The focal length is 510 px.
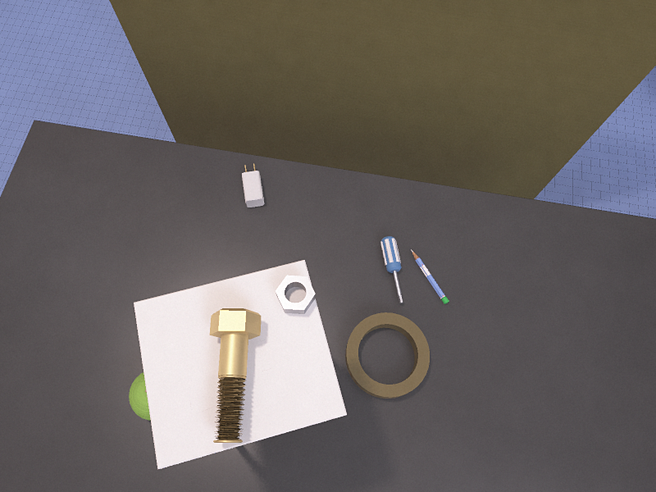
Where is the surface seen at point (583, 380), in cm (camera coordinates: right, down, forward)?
(33.1, 17.5, 66.2)

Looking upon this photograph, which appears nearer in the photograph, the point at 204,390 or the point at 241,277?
the point at 204,390

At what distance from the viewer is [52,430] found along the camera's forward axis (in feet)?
2.054

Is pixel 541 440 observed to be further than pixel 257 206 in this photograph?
No

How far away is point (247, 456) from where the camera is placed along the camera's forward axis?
24.45 inches

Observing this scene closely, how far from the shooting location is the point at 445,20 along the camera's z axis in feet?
2.864

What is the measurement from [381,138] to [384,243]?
590mm

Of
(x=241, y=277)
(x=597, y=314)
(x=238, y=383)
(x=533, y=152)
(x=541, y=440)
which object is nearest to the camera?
(x=238, y=383)

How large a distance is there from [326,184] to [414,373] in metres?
0.297

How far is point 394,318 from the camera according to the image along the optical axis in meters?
0.661

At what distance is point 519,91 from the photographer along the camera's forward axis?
3.291 feet

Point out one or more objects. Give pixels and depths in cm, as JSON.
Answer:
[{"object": "pencil", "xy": [430, 278], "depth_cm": 69.9}, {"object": "plug", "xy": [252, 188], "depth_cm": 72.2}, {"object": "bolt", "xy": [233, 366], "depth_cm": 34.5}]

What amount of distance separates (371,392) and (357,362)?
4.0 centimetres

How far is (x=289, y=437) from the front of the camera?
63.0 cm

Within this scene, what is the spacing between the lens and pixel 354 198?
2.452ft

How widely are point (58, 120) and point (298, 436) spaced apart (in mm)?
1399

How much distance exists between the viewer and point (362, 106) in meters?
1.130

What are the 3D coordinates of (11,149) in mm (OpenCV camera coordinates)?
(-959, -292, 1548)
